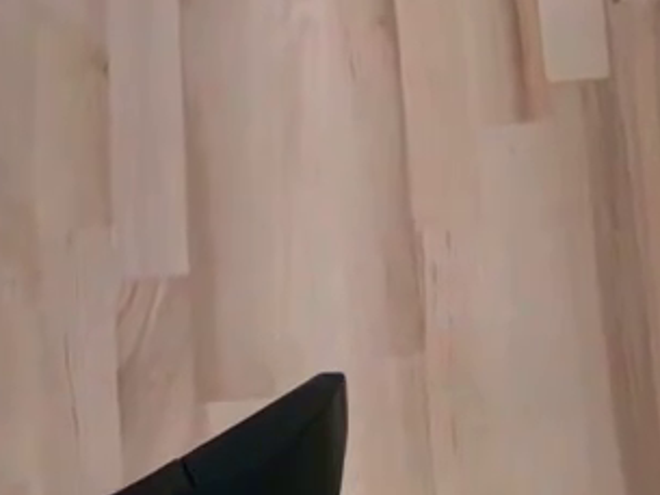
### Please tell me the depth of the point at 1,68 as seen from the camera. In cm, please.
Roughly 49.5 cm.

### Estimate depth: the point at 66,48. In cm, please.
About 49.1 cm.

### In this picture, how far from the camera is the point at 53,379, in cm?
45.6 cm, roughly.

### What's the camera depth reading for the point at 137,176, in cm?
Maybe 47.0 cm.

